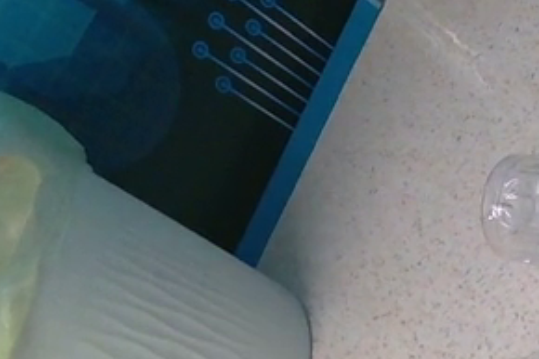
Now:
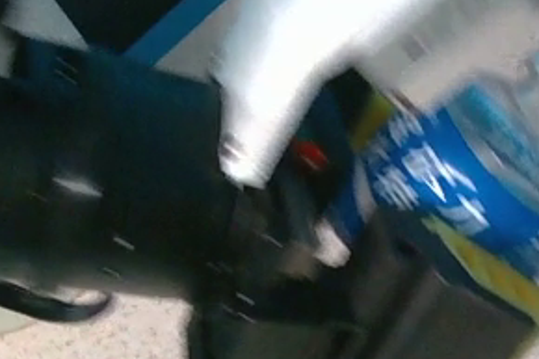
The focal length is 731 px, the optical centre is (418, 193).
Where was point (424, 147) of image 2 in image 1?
moved
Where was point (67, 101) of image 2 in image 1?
moved
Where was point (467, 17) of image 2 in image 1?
moved
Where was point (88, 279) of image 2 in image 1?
moved
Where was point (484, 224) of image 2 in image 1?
moved
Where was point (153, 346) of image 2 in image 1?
out of view
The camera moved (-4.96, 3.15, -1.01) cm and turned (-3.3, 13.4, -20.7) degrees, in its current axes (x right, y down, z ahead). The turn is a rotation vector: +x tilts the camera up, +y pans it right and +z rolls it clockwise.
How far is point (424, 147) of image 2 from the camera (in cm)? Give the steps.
Same point in image 1: it moved, so can't triangulate
Depth: about 18.3 cm
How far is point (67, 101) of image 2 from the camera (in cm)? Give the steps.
Same point in image 1: it moved, so can't triangulate
Depth: about 14.8 cm
